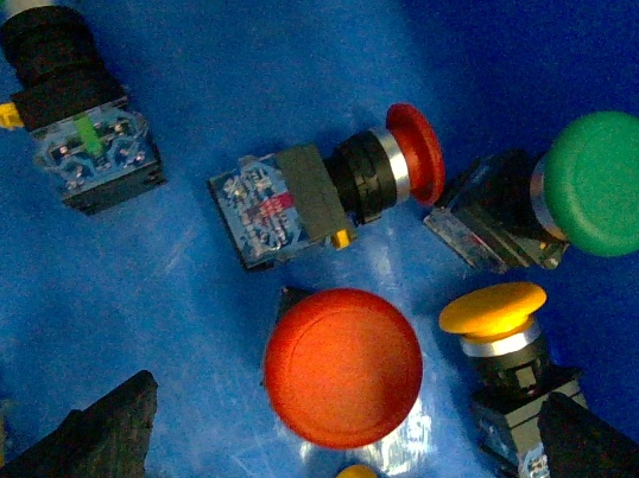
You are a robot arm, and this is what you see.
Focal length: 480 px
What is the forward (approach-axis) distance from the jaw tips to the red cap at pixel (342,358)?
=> 1.1 centimetres
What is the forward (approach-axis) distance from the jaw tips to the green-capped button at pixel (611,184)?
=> 4.1 centimetres
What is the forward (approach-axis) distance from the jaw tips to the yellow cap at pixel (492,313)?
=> 5.9 centimetres
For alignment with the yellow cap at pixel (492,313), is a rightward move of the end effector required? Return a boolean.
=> true
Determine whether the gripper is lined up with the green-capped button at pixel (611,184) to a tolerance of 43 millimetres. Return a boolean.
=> false
